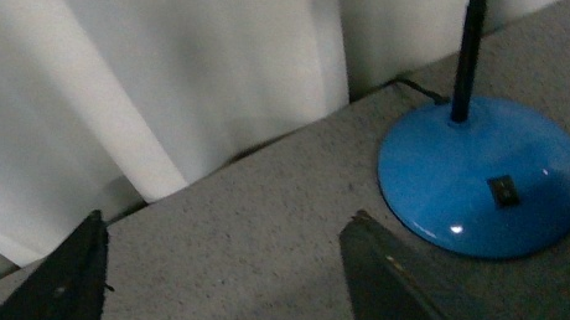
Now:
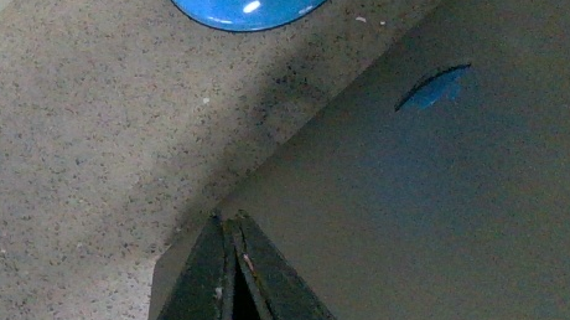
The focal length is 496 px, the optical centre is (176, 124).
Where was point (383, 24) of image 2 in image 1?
out of view
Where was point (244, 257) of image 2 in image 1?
on the gripper
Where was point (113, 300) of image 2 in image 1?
out of view
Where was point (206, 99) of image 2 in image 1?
hidden
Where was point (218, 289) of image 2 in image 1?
on the gripper
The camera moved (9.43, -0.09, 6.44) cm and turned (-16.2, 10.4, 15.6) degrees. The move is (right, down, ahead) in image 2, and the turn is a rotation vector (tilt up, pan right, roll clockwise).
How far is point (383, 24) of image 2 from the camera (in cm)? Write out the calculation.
In image 1: out of view, so can't triangulate
Estimated depth ≈ 30.4 cm
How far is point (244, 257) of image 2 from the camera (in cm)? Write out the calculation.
In image 1: it moves with the camera, so can't triangulate
Estimated depth ≈ 8.3 cm
